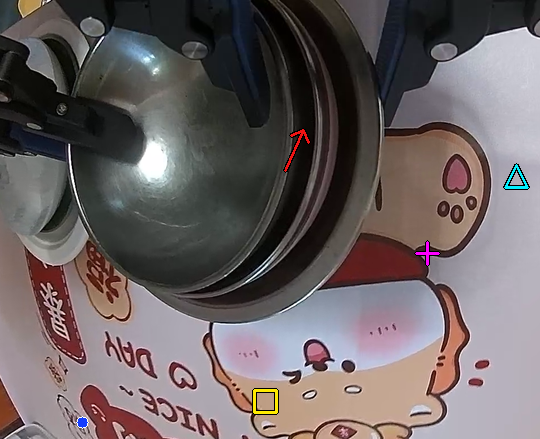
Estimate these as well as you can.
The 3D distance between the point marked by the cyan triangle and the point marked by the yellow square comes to 22.7 centimetres.
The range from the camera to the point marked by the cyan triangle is 14.1 centimetres.
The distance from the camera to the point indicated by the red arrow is 9.7 centimetres.
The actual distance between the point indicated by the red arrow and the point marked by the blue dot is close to 55.6 centimetres.
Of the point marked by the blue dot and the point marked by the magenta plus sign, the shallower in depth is the point marked by the magenta plus sign.
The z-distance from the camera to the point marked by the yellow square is 23.9 centimetres.
